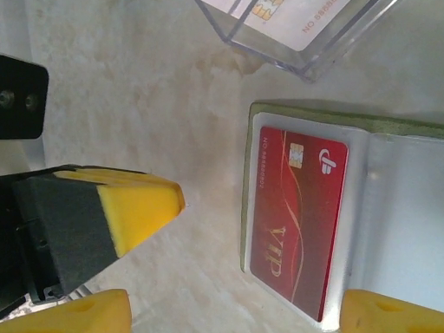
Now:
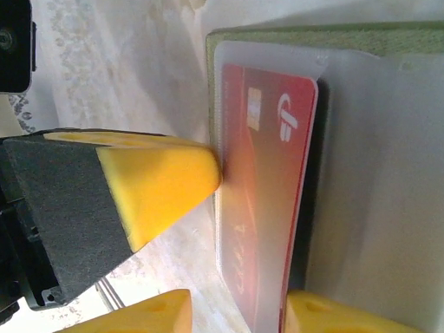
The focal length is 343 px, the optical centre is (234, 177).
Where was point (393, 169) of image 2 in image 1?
[377, 190]
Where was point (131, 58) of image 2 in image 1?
[166, 90]
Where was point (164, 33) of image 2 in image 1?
[209, 81]
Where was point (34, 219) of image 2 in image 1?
moved
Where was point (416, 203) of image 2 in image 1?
[388, 207]
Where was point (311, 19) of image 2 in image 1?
[333, 104]
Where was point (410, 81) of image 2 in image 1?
[389, 149]
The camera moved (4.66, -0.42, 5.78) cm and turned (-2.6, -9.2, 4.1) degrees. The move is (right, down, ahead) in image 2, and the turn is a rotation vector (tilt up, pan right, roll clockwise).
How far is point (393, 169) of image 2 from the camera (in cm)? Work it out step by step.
In image 1: (377, 190)
Lens distortion: small
With the camera's turn undone = (377, 190) rotated by (2.6, 9.2, -4.1) degrees = (447, 162)
Disparity in x = 447 − 393 = 54 px
Pixels from centre = 447 − 234 = 213 px
Depth = (focal length × move right − pixels from centre × move ahead) / disparity = (343 × 4.66 − 213 × 5.78) / 54 = (1598.38 − 1231.14) / 54 = 367.24 / 54 = 6.8 cm
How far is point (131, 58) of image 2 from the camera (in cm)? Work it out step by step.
In image 1: (166, 90)
Lens distortion: small
With the camera's turn undone = (166, 90) rotated by (2.6, 9.2, -4.1) degrees = (215, 78)
Disparity in x = 215 − 131 = 84 px
Pixels from centre = 215 − 234 = -19 px
Depth = (focal length × move right − pixels from centre × move ahead) / disparity = (343 × 4.66 − (-19) × 5.78) / 84 = (1598.38 − (-109.82)) / 84 = 1708.2 / 84 = 20.3 cm
